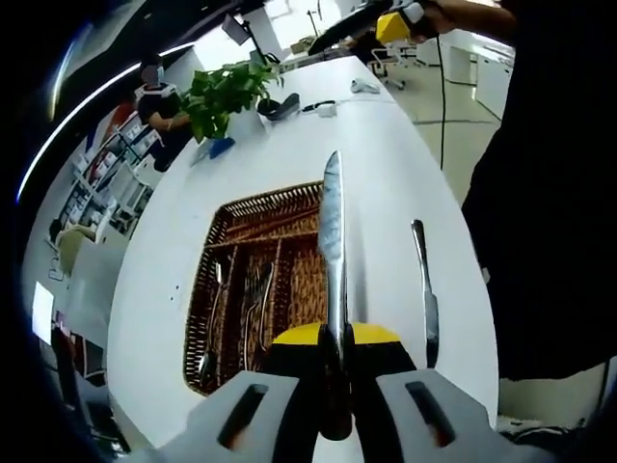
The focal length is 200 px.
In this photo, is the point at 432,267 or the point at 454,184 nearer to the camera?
the point at 432,267

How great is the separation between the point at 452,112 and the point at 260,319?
2.477 metres

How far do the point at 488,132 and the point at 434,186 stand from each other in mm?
2000

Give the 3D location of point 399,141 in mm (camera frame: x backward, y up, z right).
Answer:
(-413, 223, 167)

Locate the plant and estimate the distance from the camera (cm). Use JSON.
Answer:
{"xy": [229, 94], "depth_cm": 44.3}

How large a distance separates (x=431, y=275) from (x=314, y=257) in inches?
6.86

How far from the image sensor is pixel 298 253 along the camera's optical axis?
321mm

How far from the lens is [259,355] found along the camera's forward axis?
24.9 cm

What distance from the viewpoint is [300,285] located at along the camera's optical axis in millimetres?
294

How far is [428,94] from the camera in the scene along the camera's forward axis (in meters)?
1.912

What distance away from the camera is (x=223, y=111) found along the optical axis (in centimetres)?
48.4

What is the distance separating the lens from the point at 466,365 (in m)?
0.174

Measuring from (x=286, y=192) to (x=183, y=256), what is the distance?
12.65 inches

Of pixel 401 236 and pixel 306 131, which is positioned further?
pixel 306 131

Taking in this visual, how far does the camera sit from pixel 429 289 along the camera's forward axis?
243 mm

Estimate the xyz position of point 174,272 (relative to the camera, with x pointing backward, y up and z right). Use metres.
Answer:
(-0.396, -0.086, -0.378)

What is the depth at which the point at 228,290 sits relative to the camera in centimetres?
27.4

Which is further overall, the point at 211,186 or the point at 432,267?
the point at 211,186
